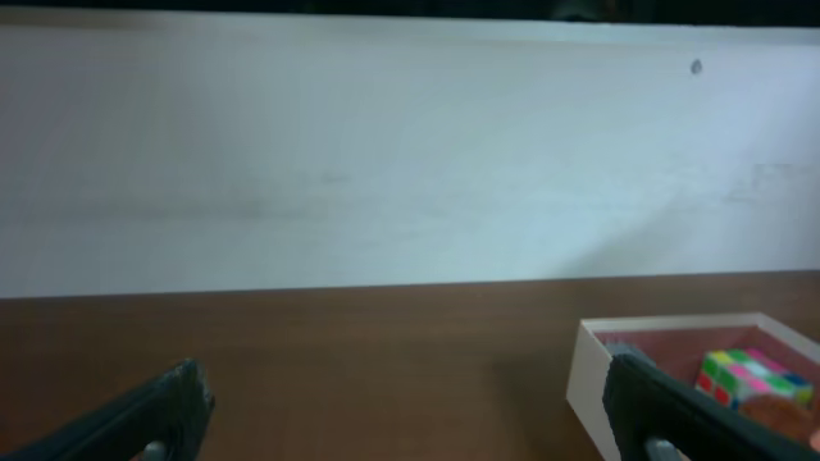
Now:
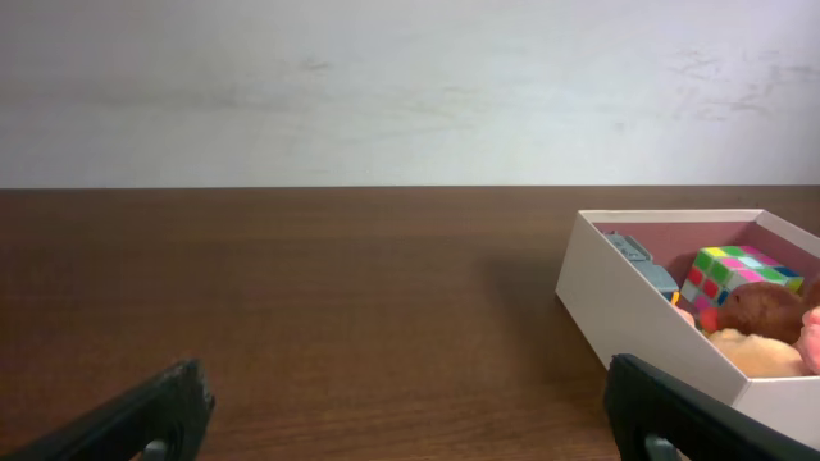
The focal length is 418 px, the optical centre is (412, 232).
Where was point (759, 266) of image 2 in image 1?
[765, 374]
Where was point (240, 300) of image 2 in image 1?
[257, 413]
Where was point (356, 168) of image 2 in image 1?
[368, 267]
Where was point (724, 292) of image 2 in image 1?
[735, 401]
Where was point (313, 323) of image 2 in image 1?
[329, 438]
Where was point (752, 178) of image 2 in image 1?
[753, 266]
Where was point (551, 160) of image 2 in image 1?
[555, 255]
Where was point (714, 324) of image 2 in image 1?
hidden
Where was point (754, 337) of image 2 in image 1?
hidden
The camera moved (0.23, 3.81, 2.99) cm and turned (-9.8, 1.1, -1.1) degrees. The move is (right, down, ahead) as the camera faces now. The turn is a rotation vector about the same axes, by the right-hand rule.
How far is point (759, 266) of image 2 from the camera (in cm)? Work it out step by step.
Match in image 1: (765, 374)
Lens distortion: small
With the camera's turn undone = (765, 374) rotated by (9.8, -1.1, 1.1) degrees = (735, 303)
Shift in y = 303 - 266 = 37 px
Pixels from centre = 303 - 232 = 71 px
Depth = (focal length · move down - pixels from centre · move ahead) / shift = (418 · 3.81 - 71 · 2.99) / 37 = (1592.58 - 212.29) / 37 = 1380.29 / 37 = 37.3 cm
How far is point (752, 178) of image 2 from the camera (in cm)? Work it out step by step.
Match in image 1: (753, 266)
Lens distortion: small
With the camera's turn undone = (753, 266) rotated by (9.8, -1.1, 1.1) degrees = (740, 201)
Shift in y = 201 - 178 = 23 px
Pixels from centre = 201 - 232 = -31 px
Depth = (focal length · move down - pixels from centre · move ahead) / shift = (418 · 3.81 - (-31) · 2.99) / 23 = (1592.58 - (-92.69)) / 23 = 1685.27 / 23 = 73.3 cm
